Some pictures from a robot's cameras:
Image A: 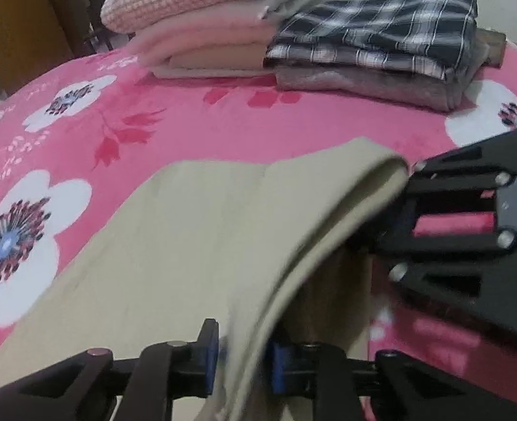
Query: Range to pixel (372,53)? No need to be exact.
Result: roughly 13 inches
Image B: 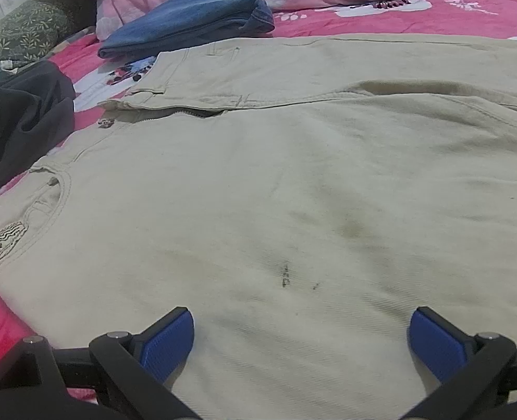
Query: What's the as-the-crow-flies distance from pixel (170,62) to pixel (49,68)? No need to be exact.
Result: roughly 6 inches
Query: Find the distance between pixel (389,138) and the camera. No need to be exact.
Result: roughly 10 inches
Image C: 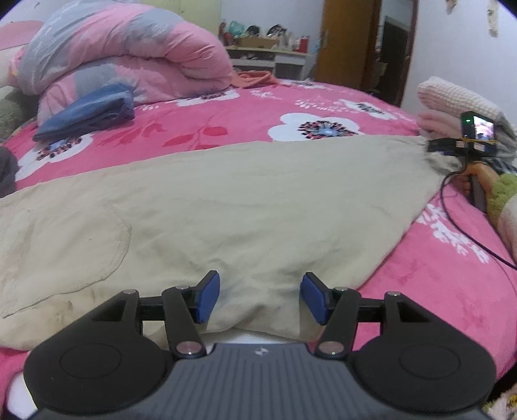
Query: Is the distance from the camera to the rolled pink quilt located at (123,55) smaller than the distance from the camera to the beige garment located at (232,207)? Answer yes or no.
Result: no
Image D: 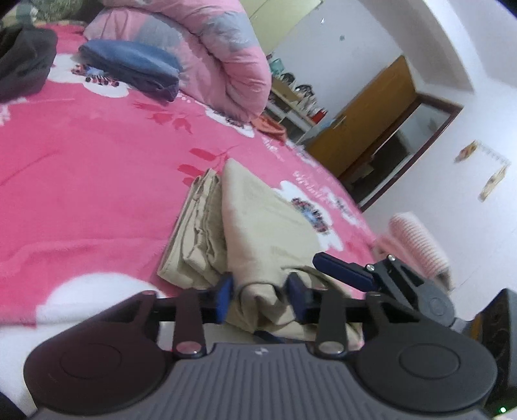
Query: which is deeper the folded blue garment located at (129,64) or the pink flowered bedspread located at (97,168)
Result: the folded blue garment
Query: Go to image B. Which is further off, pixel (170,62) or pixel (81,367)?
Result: pixel (170,62)
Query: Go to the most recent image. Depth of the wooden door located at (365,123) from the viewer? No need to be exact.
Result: roughly 95 inches
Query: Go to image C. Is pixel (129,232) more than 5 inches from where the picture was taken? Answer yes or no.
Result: yes
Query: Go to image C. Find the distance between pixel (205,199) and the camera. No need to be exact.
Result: roughly 9 inches
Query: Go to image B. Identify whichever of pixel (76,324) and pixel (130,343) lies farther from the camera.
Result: pixel (76,324)
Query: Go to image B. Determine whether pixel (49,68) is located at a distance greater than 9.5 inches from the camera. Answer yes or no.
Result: yes
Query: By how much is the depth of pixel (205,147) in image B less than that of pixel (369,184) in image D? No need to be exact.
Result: 122 inches
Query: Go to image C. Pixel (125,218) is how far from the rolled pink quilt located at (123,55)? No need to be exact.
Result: roughly 26 inches
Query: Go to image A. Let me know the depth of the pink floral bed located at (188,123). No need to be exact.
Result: roughly 17 inches
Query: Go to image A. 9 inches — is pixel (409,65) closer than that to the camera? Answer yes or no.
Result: no
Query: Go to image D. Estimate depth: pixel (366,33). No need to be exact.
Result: roughly 78 inches
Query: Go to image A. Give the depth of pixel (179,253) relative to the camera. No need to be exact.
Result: roughly 9 inches
